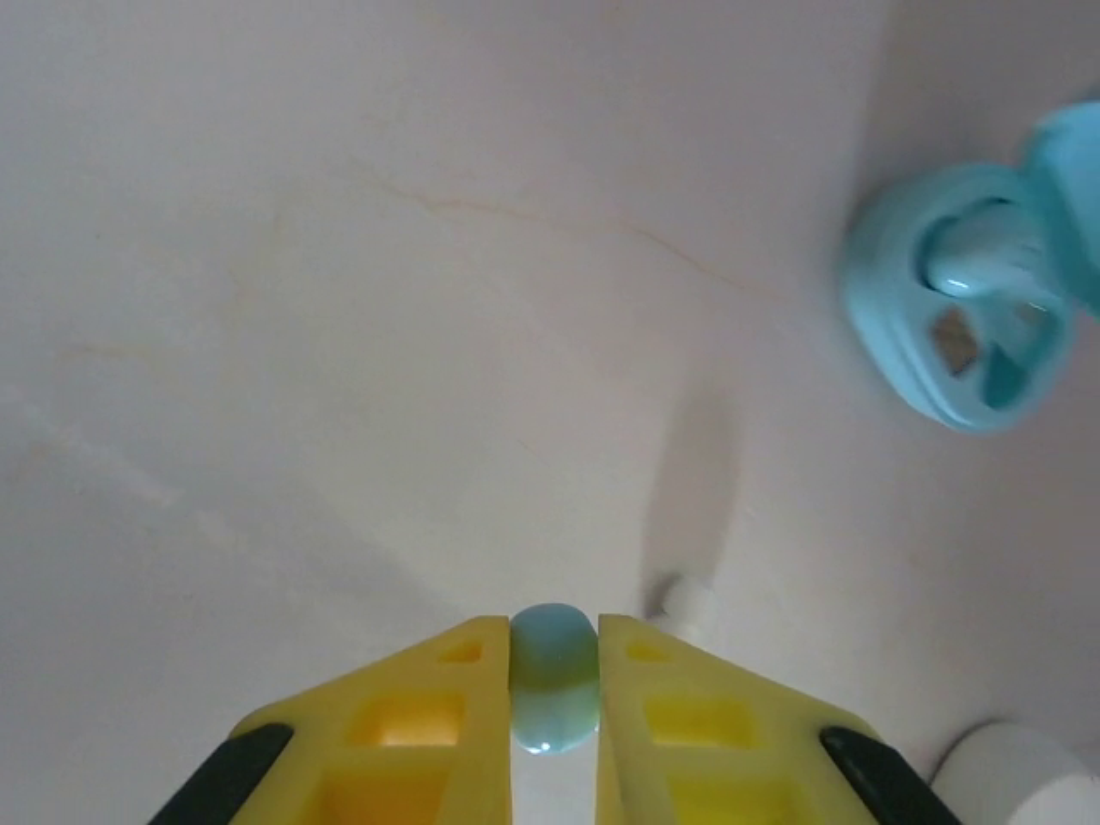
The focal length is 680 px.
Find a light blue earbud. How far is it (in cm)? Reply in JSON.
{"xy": [554, 679], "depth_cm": 8.6}
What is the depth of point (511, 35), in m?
0.112
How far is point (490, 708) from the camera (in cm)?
6.7
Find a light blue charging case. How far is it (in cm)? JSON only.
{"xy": [971, 310], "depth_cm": 13.2}
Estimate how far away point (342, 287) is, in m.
0.117
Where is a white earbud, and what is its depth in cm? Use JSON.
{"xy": [683, 598], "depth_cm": 15.1}
